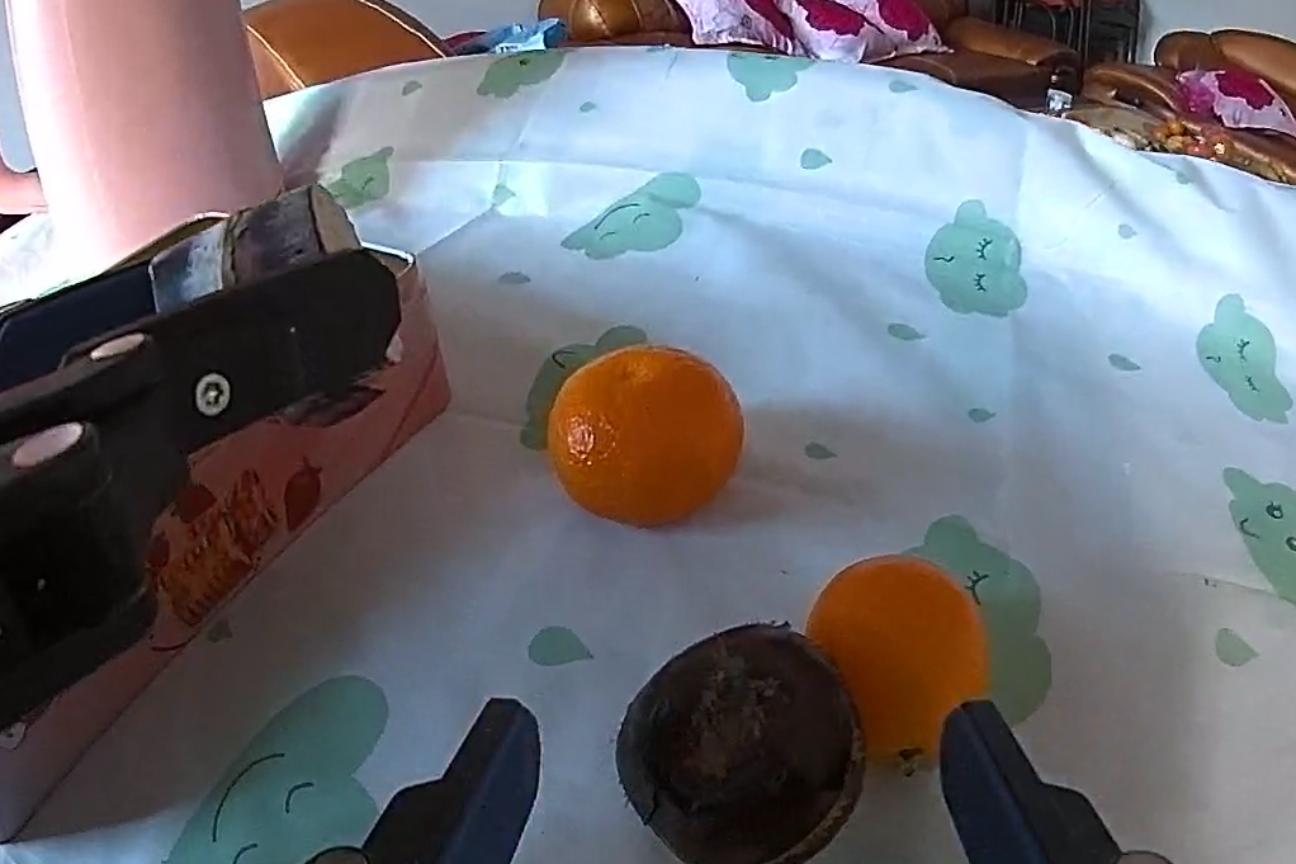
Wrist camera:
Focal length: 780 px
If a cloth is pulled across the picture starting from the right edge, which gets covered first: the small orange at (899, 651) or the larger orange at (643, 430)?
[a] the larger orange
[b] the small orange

b

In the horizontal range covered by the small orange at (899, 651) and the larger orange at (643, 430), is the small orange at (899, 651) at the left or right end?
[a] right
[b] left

a

